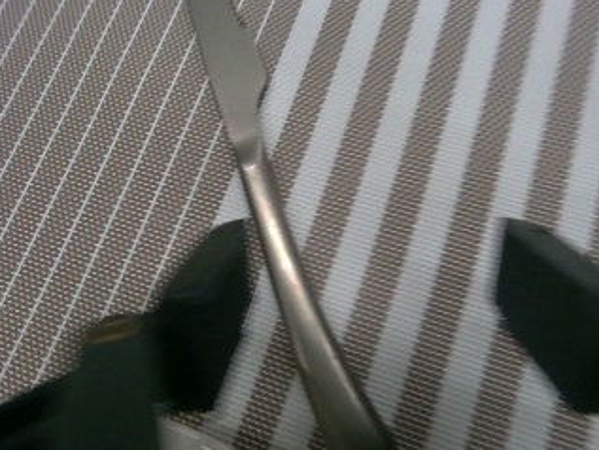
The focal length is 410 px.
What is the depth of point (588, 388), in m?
0.07
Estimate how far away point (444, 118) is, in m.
0.15
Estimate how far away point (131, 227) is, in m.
0.15
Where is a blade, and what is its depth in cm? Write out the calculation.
Pixel: (235, 67)
Edge pixels: (207, 74), (258, 57)
Apparent size = √((258 − 207)² + (74 − 57)²) = 54 px
True size ≈ 2.1 cm
Distance = focal length × true size ÷ apparent size = 410 × 2.1 ÷ 54 = 15.9 cm
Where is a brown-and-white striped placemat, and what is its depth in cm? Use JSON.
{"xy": [465, 110], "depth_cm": 15.3}
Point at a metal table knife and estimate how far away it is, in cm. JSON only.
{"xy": [354, 430], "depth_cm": 12.7}
